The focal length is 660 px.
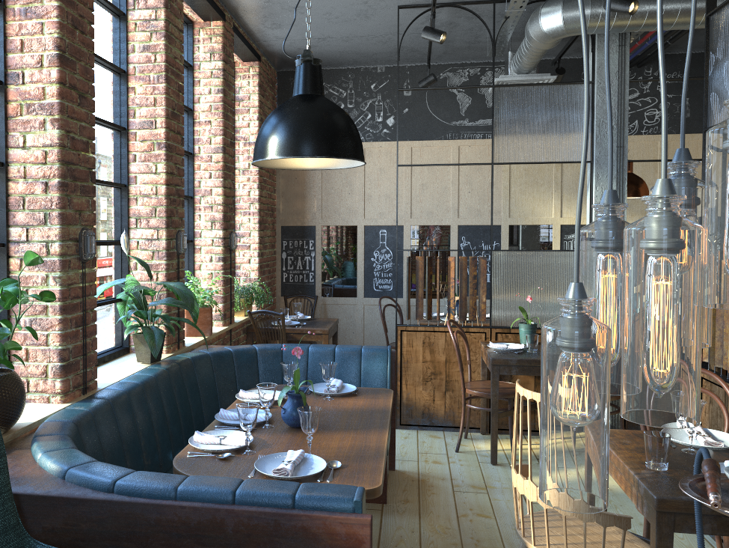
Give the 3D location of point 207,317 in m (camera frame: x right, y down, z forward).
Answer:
(-1.12, 0.31, 4.62)

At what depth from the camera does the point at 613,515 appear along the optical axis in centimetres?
222

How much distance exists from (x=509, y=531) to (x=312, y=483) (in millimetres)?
2012

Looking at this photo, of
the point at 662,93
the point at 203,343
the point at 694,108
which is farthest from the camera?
the point at 694,108

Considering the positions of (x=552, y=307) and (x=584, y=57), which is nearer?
(x=584, y=57)

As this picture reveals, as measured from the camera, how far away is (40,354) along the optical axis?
269cm

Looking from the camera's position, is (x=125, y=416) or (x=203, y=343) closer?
(x=125, y=416)

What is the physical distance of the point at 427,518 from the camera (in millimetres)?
3665

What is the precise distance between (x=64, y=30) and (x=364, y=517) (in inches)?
89.5

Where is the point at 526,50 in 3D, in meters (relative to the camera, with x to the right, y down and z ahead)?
(1.25, -1.73, 5.23)

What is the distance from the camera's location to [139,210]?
12.7 ft

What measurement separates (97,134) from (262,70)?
308 centimetres

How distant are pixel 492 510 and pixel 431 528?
0.45 metres

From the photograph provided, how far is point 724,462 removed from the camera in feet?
7.90

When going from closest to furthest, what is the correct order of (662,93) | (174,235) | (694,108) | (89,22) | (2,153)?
(662,93) < (2,153) < (89,22) < (174,235) < (694,108)

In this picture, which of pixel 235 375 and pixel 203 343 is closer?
pixel 235 375

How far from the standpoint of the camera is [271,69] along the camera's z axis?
671cm

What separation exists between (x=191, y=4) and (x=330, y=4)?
1.08 m

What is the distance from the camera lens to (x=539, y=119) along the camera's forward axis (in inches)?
202

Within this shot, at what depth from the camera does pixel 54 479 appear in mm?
1950

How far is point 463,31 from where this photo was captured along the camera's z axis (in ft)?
19.2

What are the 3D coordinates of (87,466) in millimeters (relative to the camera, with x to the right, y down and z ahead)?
(-853, 594, 1977)

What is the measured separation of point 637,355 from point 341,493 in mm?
1252
